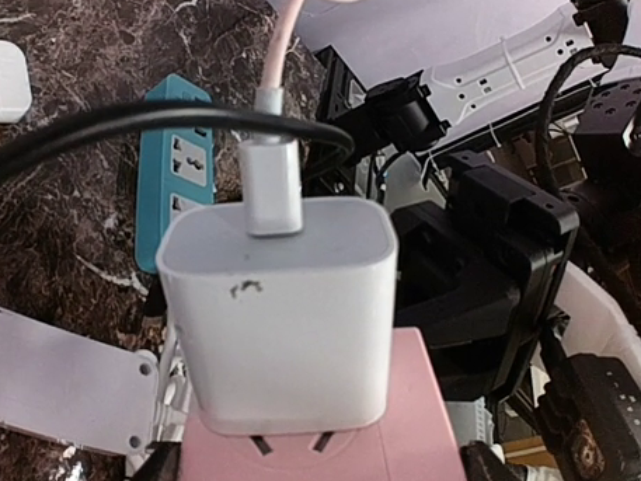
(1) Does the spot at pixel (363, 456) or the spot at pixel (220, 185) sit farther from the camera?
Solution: spot at pixel (220, 185)
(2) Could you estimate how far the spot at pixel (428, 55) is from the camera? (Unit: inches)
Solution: 28.8
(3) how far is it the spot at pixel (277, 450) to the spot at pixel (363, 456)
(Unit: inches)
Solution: 0.7
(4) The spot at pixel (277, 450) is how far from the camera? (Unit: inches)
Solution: 3.6
